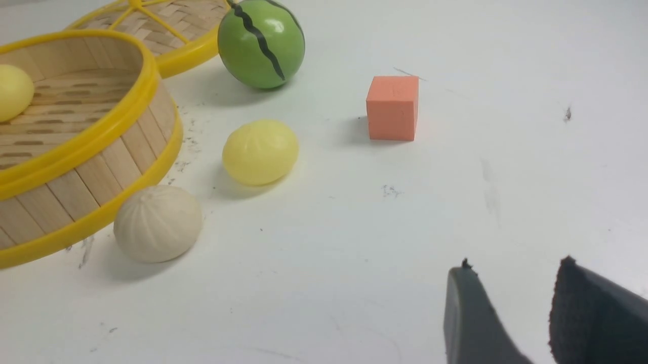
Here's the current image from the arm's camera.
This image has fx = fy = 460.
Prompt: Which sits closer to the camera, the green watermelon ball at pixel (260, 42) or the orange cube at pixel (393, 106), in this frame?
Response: the orange cube

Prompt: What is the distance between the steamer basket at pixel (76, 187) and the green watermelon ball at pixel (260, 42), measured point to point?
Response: ~17.3 cm

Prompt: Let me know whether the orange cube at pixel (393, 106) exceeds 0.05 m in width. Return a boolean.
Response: false

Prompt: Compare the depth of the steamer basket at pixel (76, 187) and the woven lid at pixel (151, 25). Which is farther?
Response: the woven lid

